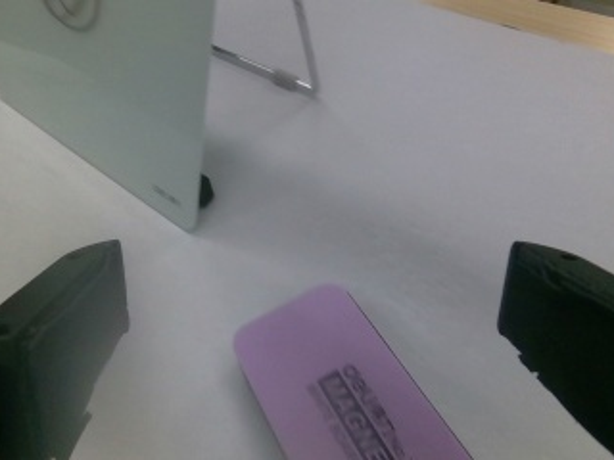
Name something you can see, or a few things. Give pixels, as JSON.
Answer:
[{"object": "wire stand", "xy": [284, 77]}]

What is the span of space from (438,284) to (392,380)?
2.68 inches

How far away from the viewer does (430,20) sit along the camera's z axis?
348 millimetres

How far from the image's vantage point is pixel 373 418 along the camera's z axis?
14.0 cm

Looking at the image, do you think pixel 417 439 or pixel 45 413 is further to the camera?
pixel 417 439

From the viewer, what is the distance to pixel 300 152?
0.839ft

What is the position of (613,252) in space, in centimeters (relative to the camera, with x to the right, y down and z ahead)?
(14.8, 1.1, 21.4)

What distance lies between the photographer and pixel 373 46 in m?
0.33

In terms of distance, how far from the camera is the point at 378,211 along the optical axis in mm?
228

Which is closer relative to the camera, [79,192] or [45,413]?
[45,413]

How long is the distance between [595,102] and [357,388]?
0.26 metres

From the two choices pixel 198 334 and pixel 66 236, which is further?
pixel 66 236

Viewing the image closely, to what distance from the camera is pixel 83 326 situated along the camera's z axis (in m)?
0.07

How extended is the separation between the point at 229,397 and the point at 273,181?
12.2 cm

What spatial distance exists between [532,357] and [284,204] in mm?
160

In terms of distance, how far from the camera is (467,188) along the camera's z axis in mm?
238

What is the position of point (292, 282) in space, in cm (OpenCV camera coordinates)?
(-0.7, 2.5, 20.2)

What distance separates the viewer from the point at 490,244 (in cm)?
21.6
